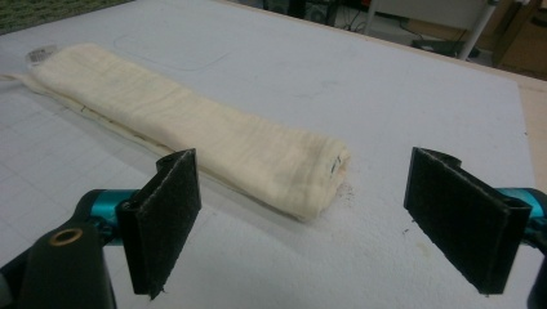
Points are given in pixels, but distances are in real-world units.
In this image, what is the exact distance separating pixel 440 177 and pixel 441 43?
2424mm

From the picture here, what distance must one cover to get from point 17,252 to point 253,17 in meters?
0.424

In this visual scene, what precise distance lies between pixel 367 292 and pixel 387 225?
0.049 meters

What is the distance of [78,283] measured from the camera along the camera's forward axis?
0.148ft

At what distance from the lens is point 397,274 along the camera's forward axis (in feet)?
0.525

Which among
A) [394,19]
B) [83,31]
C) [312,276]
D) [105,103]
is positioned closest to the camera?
[312,276]

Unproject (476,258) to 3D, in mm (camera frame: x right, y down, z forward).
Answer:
(51, 26, 70)

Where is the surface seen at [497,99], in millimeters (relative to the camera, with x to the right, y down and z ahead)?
(251, -61, 311)

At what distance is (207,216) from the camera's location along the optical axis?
18.0 cm

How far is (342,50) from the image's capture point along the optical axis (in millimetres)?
379

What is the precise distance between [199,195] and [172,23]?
397 mm

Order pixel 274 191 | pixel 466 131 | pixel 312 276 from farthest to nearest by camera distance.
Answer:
pixel 466 131 > pixel 274 191 > pixel 312 276

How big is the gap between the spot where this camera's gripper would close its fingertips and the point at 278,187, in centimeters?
6.9

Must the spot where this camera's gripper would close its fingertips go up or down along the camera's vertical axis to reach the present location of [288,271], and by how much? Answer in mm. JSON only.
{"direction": "down", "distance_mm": 60}

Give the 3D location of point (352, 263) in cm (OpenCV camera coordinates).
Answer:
(4.7, 6.4, 16.4)

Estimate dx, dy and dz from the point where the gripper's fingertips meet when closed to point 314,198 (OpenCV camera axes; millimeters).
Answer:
(15, 20, 54)

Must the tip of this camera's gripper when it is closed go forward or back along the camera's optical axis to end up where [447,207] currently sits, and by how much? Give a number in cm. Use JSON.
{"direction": "back", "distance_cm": 3.2}

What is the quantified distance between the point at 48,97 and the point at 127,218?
0.278 m

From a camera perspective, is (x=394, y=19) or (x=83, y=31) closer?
(x=83, y=31)

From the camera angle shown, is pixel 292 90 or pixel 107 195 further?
pixel 292 90

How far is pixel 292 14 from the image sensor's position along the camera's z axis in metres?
1.651

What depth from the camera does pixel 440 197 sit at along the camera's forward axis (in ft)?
0.271

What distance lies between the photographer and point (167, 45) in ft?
1.182

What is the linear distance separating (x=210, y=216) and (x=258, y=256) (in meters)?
0.041

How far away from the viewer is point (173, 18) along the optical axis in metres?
0.432

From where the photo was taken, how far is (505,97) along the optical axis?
31.7cm

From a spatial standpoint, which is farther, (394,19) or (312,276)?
(394,19)
